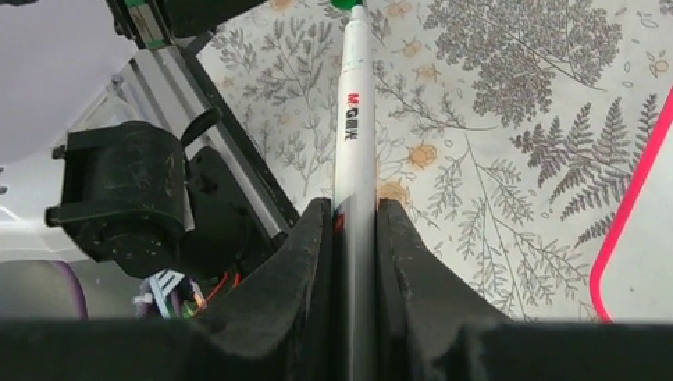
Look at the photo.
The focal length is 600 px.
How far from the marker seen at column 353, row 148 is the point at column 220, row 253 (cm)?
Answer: 32.5 centimetres
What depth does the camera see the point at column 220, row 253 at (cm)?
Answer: 45.2 centimetres
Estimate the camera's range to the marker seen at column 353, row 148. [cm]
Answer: 14.4 centimetres
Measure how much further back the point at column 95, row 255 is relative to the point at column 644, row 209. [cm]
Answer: 13.4 centimetres
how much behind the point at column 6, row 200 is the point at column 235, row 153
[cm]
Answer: 15.6 centimetres
